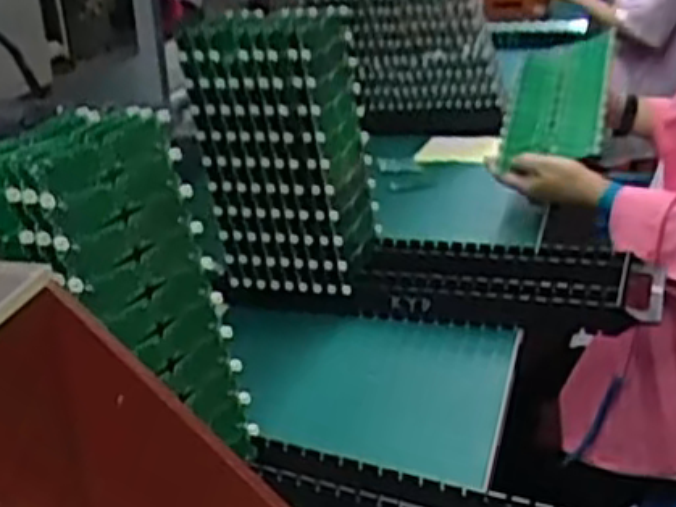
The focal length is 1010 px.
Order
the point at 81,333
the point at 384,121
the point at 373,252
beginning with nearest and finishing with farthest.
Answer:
1. the point at 81,333
2. the point at 373,252
3. the point at 384,121

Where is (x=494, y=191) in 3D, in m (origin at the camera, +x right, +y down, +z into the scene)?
(0.185, -0.073, 1.218)

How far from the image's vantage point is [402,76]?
1.699 m

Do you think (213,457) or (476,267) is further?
(476,267)

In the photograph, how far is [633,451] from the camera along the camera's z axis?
3.877ft

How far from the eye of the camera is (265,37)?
3.093 feet

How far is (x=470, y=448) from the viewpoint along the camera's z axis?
3.301 feet

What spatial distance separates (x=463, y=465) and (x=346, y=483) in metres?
0.360

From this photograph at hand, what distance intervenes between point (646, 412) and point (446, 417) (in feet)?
0.985

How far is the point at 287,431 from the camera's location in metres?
1.035

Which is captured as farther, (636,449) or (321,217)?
(636,449)

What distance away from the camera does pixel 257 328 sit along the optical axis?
1015 mm

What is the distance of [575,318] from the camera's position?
94.1 cm

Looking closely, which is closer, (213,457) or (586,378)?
(213,457)

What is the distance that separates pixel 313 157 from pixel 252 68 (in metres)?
0.101

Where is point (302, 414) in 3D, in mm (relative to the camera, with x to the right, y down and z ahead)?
(-36, 164, 1022)

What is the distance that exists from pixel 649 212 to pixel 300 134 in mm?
375

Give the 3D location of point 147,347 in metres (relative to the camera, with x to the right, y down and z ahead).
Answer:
(-0.122, 0.060, 0.639)

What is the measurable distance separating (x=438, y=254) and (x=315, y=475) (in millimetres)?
413

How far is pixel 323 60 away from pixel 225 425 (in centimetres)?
43.5

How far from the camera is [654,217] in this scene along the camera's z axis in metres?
1.064

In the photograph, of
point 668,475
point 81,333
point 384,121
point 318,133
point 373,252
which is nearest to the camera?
point 81,333

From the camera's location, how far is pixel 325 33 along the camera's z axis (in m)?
1.020
